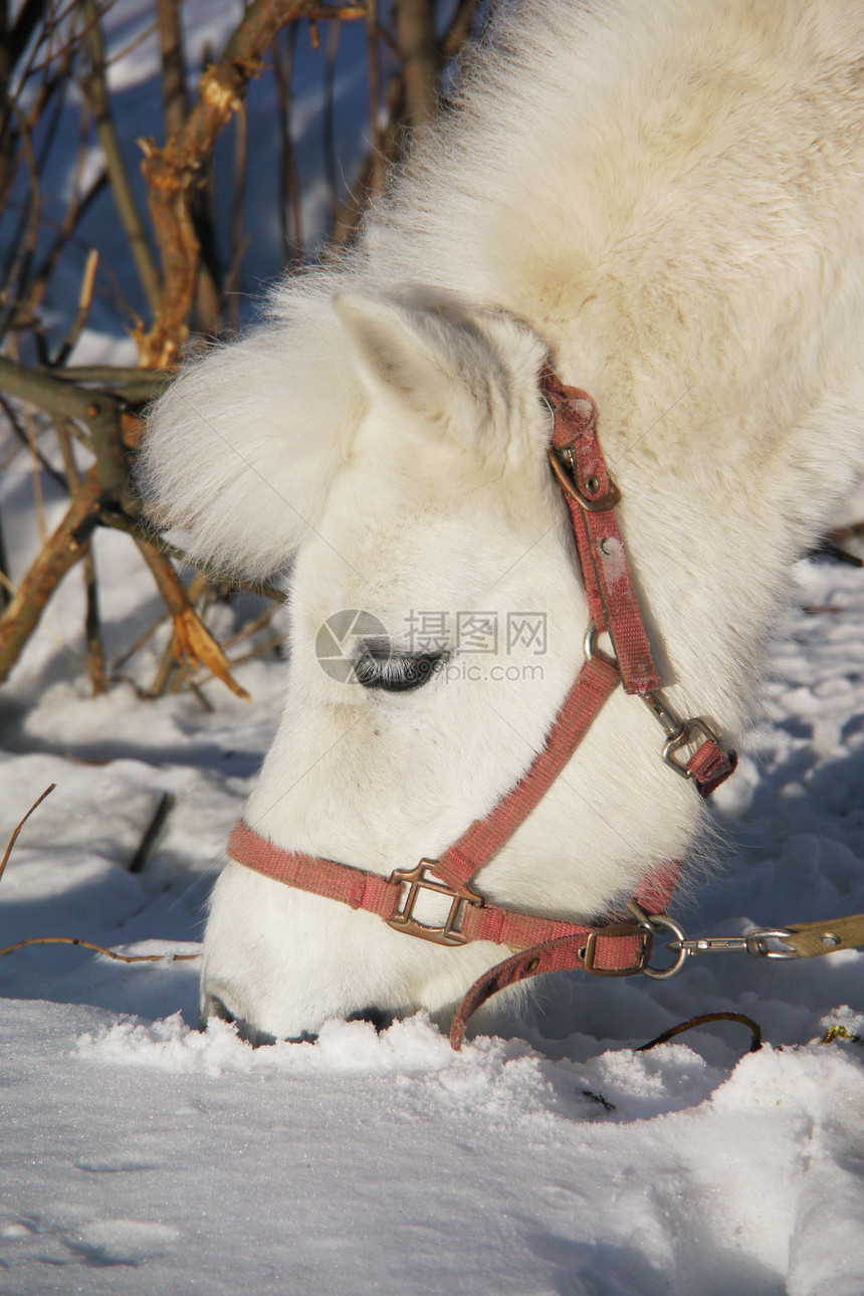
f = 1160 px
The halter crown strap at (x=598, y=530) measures 2.5cm across.
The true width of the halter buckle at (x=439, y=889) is 3.8cm.
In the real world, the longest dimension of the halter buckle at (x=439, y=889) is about 6.1cm.
